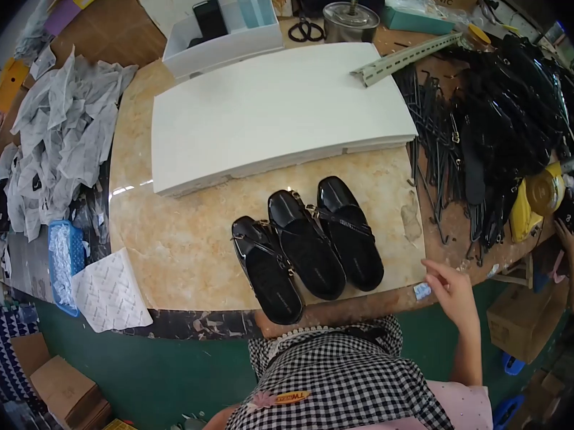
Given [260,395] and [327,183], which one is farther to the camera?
[327,183]

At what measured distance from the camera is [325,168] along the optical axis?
440 millimetres

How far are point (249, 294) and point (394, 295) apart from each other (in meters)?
0.310

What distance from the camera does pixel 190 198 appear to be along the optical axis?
1.505ft

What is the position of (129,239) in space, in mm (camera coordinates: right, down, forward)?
(-414, 62, 466)

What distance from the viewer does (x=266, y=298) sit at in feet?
1.341

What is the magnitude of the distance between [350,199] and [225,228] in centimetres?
25.8

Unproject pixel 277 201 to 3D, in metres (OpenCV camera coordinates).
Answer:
(-0.019, -0.027, 0.456)

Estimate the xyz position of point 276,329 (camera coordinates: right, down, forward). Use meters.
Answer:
(-0.022, 0.244, 0.427)

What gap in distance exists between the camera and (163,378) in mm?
974

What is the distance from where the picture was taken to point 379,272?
1.190 feet

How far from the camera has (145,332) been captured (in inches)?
17.80

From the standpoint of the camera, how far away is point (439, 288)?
289 mm

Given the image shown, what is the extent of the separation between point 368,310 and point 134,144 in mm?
731

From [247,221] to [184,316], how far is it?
289 mm

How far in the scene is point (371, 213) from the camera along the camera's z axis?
42.3 centimetres

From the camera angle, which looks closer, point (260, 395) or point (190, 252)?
point (260, 395)

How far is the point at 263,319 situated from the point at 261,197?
26.2 centimetres

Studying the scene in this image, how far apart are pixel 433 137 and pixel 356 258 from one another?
337mm

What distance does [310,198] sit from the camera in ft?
1.440
